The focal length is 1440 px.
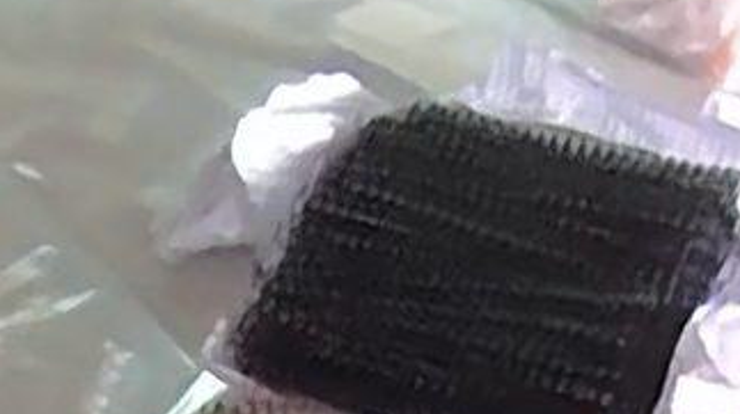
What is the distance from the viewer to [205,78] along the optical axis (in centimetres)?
88.5

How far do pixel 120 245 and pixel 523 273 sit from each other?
0.719 ft

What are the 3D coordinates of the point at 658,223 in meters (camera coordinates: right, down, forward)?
(0.120, 0.007, 0.613)

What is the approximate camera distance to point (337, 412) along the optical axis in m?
0.576

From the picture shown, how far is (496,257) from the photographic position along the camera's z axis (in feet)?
1.993

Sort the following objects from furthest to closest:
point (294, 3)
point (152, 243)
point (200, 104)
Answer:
point (294, 3), point (200, 104), point (152, 243)

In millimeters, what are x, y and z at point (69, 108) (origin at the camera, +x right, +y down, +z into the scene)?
(-175, -57, 828)

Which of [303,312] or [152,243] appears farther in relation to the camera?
[152,243]

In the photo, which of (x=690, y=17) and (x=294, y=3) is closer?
(x=690, y=17)

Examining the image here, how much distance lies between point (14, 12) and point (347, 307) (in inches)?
16.75

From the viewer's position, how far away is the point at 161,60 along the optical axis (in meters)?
0.893

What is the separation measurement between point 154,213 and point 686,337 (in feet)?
0.949

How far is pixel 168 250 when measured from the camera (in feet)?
2.334

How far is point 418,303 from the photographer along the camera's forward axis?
0.600 m

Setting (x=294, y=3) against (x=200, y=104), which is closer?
(x=200, y=104)

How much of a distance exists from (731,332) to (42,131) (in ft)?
1.272

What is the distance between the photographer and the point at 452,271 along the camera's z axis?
605mm

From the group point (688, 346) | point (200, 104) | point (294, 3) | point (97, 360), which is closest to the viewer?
point (688, 346)

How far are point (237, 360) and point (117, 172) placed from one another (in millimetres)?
204

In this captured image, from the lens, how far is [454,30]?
0.930 metres

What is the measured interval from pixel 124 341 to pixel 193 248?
78 millimetres

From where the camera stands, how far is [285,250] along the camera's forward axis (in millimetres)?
615

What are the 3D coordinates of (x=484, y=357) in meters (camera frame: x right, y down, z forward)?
(0.046, 0.061, 0.592)
